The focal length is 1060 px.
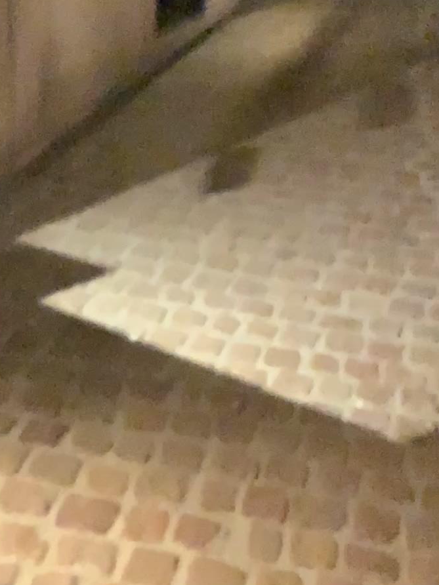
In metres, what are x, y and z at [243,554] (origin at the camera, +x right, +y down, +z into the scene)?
(0.04, 0.46, 1.84)

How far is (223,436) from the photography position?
84.3 inches

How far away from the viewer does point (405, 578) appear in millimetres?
1814

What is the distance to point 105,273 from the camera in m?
2.77

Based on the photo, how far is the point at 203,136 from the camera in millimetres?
3792

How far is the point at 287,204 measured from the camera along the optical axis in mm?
3258

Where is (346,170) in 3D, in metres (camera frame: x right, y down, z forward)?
(0.42, -0.40, 3.55)

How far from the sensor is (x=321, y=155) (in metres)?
3.66

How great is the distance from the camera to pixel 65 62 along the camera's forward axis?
12.3 feet

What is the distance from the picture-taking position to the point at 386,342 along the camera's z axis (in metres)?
2.52

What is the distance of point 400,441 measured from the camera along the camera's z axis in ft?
7.13

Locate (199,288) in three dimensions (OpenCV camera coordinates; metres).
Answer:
(-0.05, -0.01, 2.71)

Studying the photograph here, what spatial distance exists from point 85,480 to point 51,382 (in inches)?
14.0
